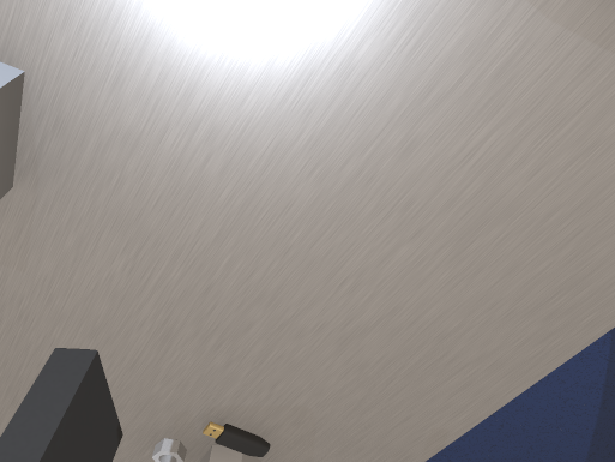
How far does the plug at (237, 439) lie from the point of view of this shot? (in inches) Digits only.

9.3

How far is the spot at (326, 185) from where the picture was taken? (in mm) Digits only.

170

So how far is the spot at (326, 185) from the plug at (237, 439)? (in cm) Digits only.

13.2

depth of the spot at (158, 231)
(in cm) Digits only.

18.2

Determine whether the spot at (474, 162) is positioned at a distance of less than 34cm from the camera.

Yes

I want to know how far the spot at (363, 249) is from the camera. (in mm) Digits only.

183

